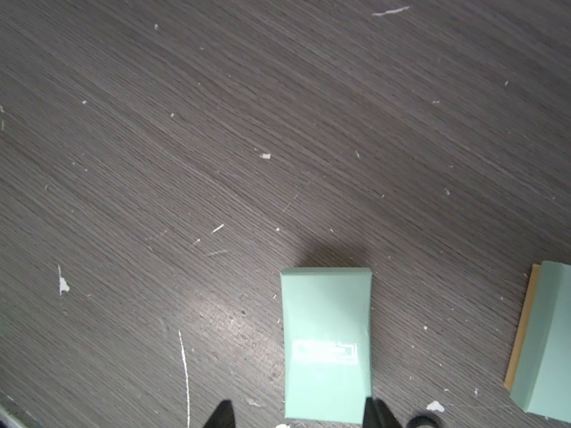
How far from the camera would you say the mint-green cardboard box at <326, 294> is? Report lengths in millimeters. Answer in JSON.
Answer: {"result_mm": 168}
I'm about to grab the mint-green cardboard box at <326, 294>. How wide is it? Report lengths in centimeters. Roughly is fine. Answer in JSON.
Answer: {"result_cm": 5}
